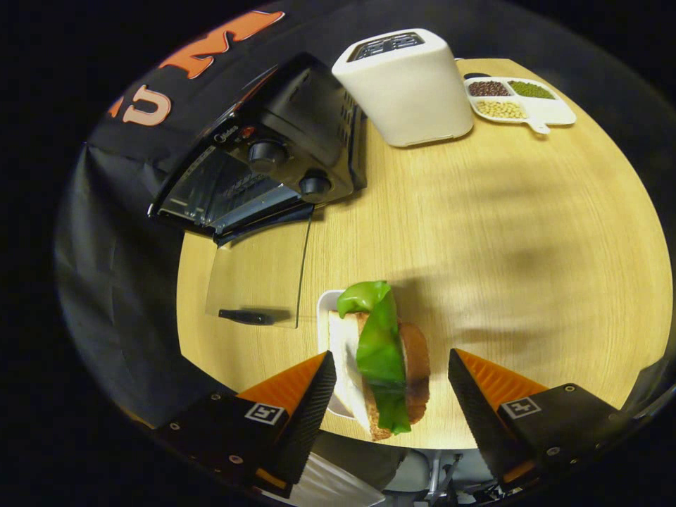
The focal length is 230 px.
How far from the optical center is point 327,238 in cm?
29.4

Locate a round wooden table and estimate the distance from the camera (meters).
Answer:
(492, 232), 0.187 meters

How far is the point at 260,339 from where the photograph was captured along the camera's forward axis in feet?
1.04

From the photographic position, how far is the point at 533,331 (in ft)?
0.46

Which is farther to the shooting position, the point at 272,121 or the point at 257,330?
the point at 257,330

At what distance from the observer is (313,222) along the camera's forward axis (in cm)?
31.5

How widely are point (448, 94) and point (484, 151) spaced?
0.10 metres

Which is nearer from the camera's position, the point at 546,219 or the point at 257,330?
the point at 546,219

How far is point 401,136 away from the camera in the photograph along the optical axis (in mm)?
247

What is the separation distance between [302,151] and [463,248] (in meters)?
0.19

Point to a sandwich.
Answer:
(383, 362)

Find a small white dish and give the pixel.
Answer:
(324, 310)

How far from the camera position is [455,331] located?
0.18m

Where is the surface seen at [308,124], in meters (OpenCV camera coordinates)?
(-0.036, -0.144, 0.194)

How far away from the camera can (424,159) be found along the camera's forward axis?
25.1cm

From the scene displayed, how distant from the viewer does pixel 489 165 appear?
204 millimetres

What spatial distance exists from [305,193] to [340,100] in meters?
0.18

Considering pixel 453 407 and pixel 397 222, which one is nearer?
pixel 453 407

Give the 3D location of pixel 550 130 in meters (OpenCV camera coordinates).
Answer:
(0.263, -0.200, 0.160)

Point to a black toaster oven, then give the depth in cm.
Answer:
[267, 158], 17.5 cm

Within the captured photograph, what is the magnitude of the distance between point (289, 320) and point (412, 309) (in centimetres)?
16.6
